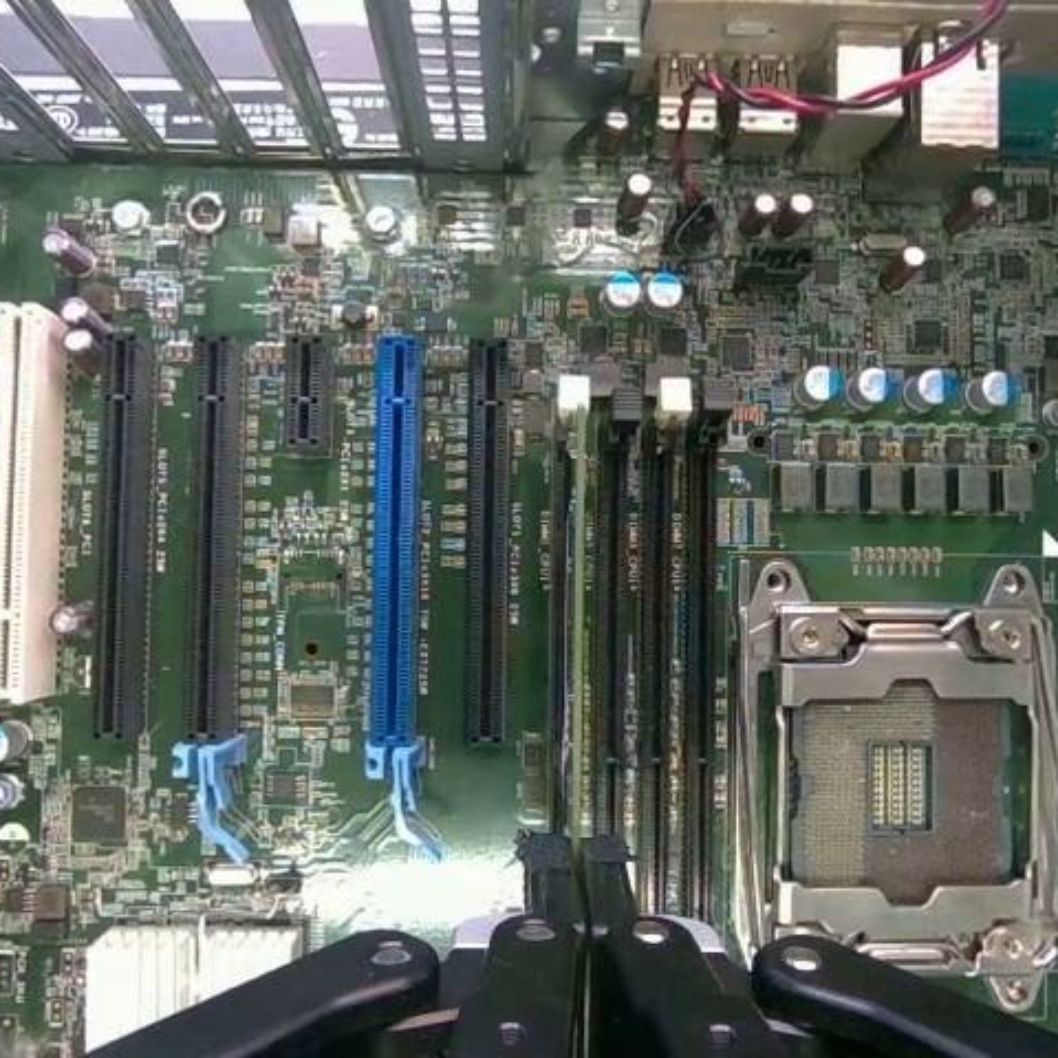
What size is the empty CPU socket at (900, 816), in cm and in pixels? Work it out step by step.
True span ≈ 5.0 cm
Edge pixels: (900, 684), (900, 902)
Span in the image = 902 - 684 = 218 px
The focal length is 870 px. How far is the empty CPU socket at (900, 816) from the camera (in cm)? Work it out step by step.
Distance from the camera = focal length × true span / span in the image = 870 × 5.0 / 218 = 20.0 cm
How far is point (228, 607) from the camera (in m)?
0.198
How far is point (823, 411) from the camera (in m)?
0.206
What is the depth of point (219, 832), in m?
0.184
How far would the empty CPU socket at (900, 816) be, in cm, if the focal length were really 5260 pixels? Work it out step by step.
Distance from the camera = focal length × true span / span in the image = 5260 × 5.0 / 218 = 120.6 cm
